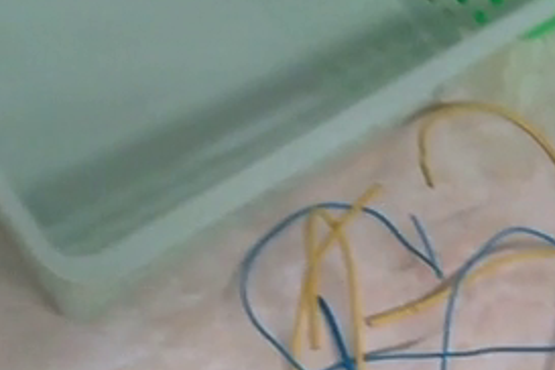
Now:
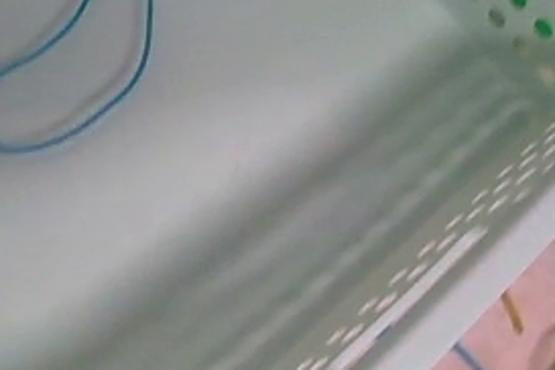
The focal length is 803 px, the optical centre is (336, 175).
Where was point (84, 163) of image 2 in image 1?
[115, 60]
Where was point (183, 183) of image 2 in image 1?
[186, 82]
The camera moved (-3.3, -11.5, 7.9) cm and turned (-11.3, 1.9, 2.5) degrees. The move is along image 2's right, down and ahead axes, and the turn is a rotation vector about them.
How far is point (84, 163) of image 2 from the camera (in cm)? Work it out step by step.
Same point in image 1: (115, 60)
Lens distortion: small
Without the rotation = (115, 60) rotated by (11.3, -1.9, -2.5) degrees = (66, -99)
Parallax in y = -99 − 163 = -262 px
Pixels from centre = -99 − 175 = -274 px
Depth = (focal length × move down − pixels from centre × move ahead) ÷ parallax = (803 × (-11.5) − (-274) × 7.9) ÷ (-262) = (-9234.5 − (-2164.6)) ÷ (-262) = -7069.9 ÷ (-262) = 27.0 cm
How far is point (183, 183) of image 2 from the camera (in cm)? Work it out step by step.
Same point in image 1: (186, 82)
Lens distortion: small
Without the rotation = (186, 82) rotated by (11.3, -1.9, -2.5) degrees = (143, -78)
Parallax in y = -78 − 183 = -261 px
Pixels from centre = -78 − 175 = -253 px
Depth = (focal length × move down − pixels from centre × move ahead) ÷ parallax = (803 × (-11.5) − (-253) × 7.9) ÷ (-261) = (-9234.5 − (-1998.7)) ÷ (-261) = -7235.8 ÷ (-261) = 27.7 cm
